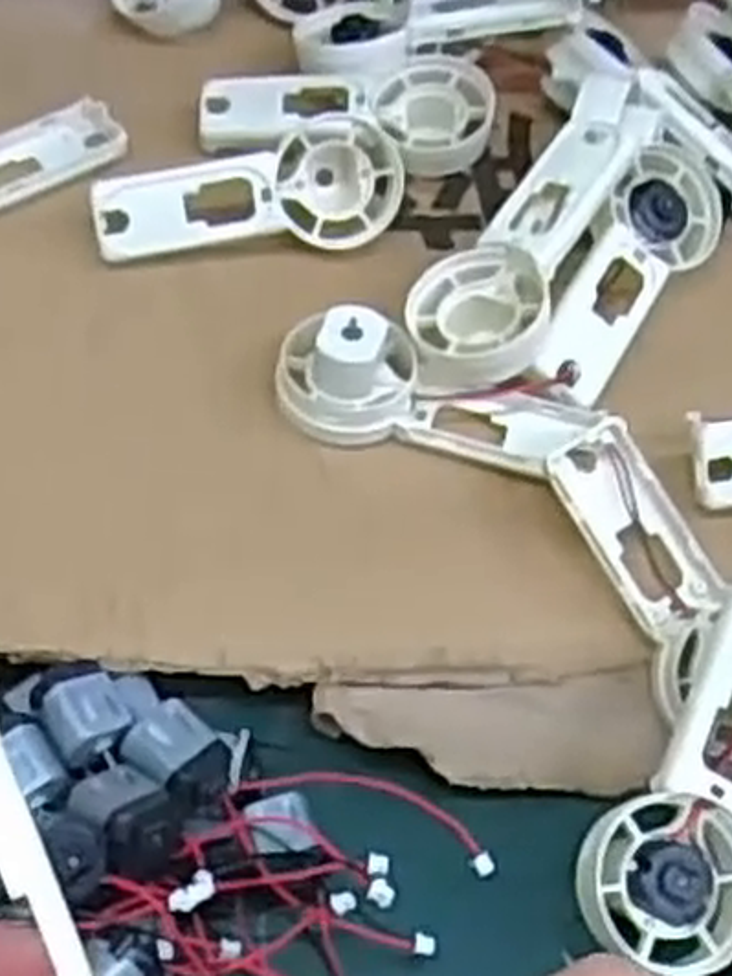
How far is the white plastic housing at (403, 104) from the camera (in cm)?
45.0
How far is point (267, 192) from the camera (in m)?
0.42
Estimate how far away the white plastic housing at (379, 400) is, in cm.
38.9
